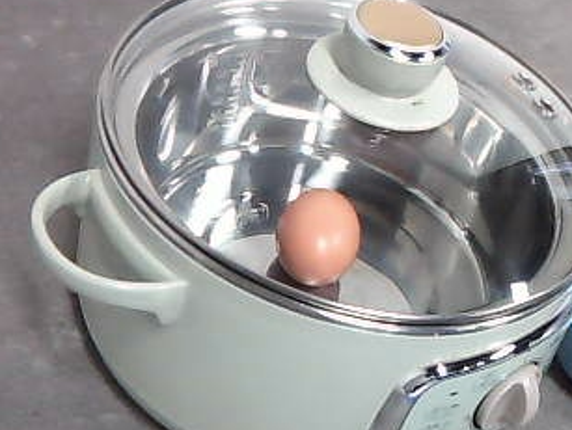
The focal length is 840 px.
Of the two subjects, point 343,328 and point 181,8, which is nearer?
point 343,328

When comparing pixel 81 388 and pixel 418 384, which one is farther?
pixel 81 388

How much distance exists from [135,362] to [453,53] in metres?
0.24

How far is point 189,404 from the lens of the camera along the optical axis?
0.37 m

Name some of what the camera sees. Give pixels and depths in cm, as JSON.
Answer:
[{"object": "reddish-brown egg", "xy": [321, 237], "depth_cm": 41.9}, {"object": "lid", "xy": [498, 164], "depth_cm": 46.8}]

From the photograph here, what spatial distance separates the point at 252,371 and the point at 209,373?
0.02 metres

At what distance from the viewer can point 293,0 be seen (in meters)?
0.47

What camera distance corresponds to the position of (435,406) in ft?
1.11

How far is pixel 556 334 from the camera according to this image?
1.212 feet

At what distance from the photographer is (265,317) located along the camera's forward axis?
31.6 cm

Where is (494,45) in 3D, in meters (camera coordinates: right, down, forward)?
(0.116, -0.095, 0.474)

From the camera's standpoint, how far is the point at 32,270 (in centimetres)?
47.6

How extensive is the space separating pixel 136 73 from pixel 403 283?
0.19m

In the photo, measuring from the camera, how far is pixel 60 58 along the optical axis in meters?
0.62

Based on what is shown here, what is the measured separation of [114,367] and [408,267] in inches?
7.31

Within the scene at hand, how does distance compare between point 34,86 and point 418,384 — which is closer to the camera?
point 418,384

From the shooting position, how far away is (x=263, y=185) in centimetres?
49.3

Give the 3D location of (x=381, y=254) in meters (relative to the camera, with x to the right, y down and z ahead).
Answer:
(0.057, 0.023, 0.509)
